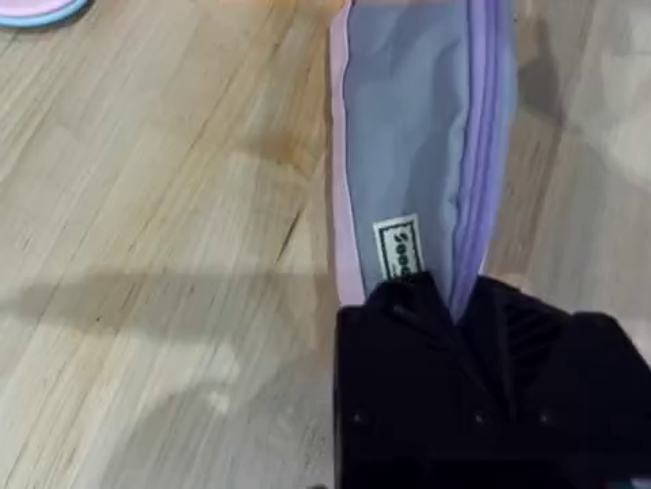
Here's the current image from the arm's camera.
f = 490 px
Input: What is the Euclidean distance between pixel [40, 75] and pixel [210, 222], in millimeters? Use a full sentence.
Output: Pixel [40, 75] and pixel [210, 222] sit about 116 millimeters from each other.
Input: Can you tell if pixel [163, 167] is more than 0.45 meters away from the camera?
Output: no
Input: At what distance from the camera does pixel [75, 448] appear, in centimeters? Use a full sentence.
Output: Relative to the camera, pixel [75, 448] sits at a depth of 22.1 centimeters.
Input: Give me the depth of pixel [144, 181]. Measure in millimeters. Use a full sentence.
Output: Measured from the camera, pixel [144, 181] is 254 millimeters away.
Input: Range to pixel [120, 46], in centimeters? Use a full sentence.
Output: Along the camera's viewing axis, pixel [120, 46] is 26.8 centimeters out.
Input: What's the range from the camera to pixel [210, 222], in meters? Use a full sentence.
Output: Pixel [210, 222] sits 0.257 meters from the camera.
